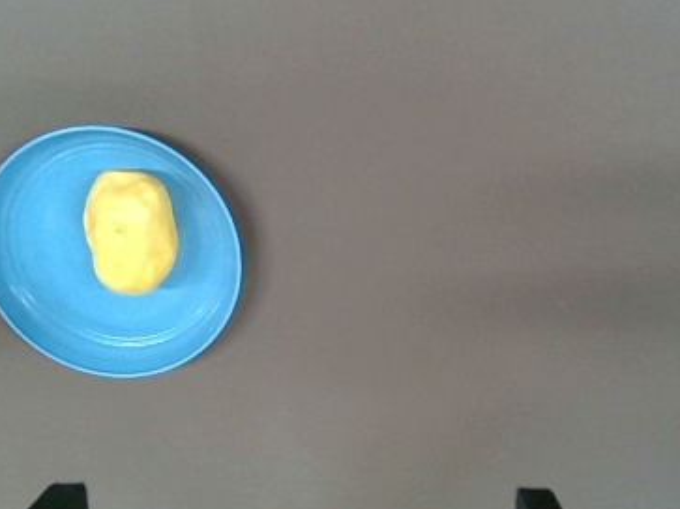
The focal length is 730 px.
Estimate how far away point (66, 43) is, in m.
0.512
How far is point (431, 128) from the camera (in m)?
0.523
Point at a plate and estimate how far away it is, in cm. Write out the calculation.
Pixel: (103, 332)
Endpoints: (108, 126), (108, 375)
Size in pixels = 375 - 126 = 249 px
Real size ≈ 19.6 cm
Depth = focal length * real size / size in pixels = 730 * 19.6 / 249 = 57.5 cm
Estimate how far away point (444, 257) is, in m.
0.553
